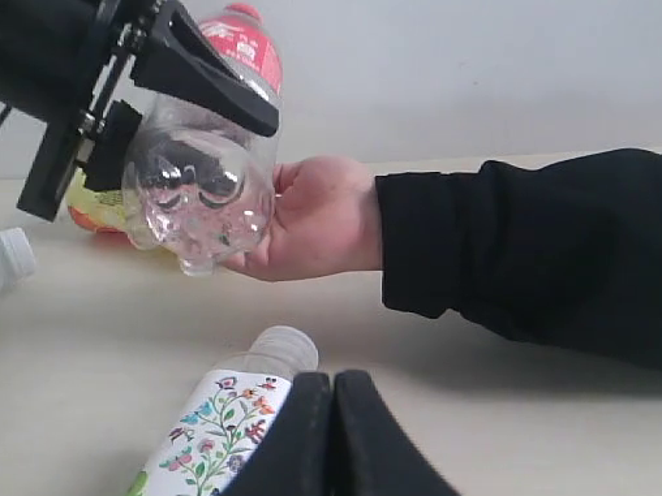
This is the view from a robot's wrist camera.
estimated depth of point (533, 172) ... 35.2 centimetres
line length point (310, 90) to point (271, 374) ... 39.4 centimetres
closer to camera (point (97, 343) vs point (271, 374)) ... Point (271, 374)
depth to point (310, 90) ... 65.0 centimetres
